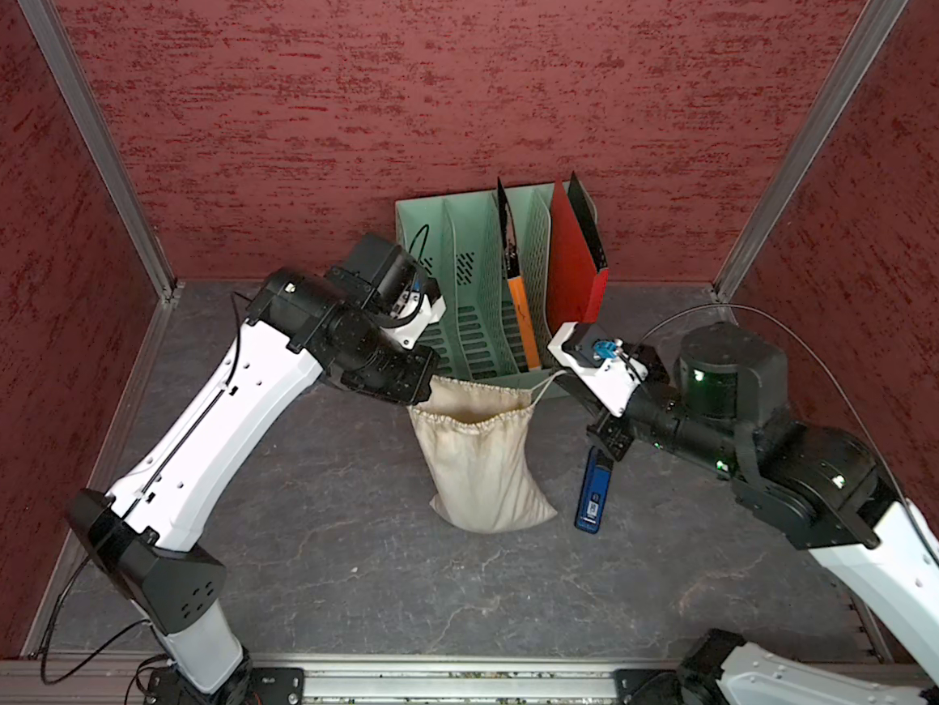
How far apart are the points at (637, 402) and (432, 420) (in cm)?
23.1
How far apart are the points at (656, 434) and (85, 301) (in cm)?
91.2
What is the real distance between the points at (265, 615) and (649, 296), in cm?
93.8
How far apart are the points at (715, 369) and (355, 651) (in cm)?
62.1
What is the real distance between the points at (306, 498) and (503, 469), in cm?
37.2
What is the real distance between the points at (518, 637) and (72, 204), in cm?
94.9
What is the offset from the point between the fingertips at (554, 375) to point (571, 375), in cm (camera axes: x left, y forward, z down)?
-1.1, -2.9, -0.2
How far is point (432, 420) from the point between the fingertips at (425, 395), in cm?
5.5
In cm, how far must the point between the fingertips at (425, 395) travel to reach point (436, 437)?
5.6
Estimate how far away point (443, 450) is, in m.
0.704
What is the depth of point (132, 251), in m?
1.143
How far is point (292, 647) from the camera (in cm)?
79.8
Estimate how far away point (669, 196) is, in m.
1.102
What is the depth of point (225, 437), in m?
0.445
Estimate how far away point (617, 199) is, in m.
1.106
